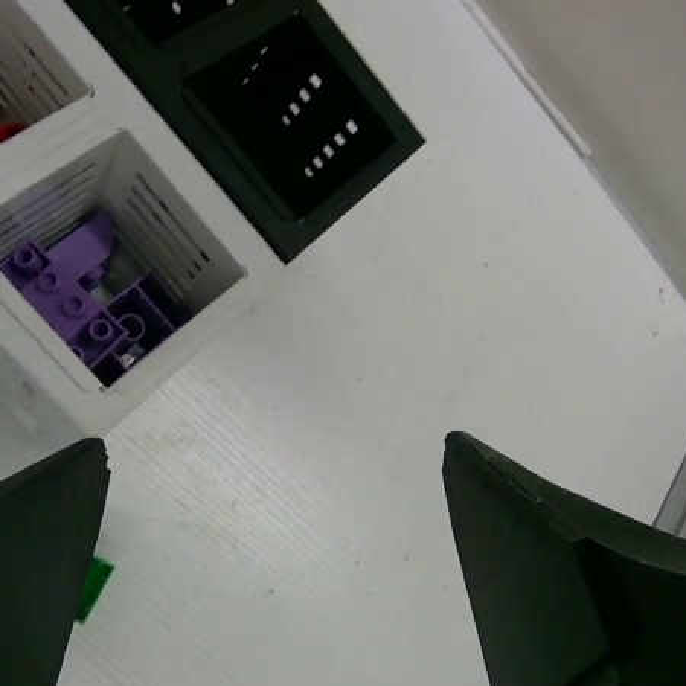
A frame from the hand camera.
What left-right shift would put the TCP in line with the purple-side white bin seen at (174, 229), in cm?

4.7 centimetres left to line up with the purple-side white bin seen at (174, 229).

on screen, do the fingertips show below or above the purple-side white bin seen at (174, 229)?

The fingertips appear below the purple-side white bin seen at (174, 229) in the camera image.

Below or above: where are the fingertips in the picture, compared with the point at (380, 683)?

The fingertips appear above the point at (380, 683) in the picture.

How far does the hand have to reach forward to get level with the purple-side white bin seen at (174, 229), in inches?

It's 5.3 inches.

